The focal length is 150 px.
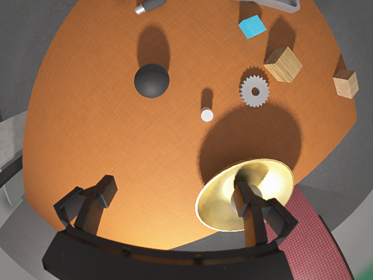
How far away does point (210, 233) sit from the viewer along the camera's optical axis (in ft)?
1.06

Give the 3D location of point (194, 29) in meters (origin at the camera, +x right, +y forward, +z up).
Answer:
(0.011, 0.152, 0.142)

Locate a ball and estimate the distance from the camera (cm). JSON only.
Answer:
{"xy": [151, 80], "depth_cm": 14.4}

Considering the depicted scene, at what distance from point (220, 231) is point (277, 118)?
5.333 ft

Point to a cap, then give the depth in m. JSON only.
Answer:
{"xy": [206, 114], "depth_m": 0.182}

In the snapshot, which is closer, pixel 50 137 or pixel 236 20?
pixel 236 20

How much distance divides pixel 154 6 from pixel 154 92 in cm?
11.9

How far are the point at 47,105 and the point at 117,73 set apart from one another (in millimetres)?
184

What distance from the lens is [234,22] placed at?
0.474 feet

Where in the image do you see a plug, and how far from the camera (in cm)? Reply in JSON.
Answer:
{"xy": [149, 5], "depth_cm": 12.6}

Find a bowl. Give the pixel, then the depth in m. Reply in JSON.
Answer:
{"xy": [223, 187], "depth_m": 0.247}

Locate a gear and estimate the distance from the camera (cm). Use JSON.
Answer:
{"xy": [247, 91], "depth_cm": 17.6}

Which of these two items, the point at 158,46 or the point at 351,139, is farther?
the point at 351,139

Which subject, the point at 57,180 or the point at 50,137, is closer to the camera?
the point at 50,137

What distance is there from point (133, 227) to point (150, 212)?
10.3 centimetres

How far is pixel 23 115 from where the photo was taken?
0.72 metres

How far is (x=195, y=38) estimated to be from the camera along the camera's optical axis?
158 mm

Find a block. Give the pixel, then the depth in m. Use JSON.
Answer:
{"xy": [283, 64], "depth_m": 0.135}

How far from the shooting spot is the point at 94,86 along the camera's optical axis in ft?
0.61

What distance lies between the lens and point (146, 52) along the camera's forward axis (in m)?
0.17

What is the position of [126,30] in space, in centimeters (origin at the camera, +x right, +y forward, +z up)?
(-8.2, 15.2, 15.0)

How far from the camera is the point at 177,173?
242 mm

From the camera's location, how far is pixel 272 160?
0.566 ft
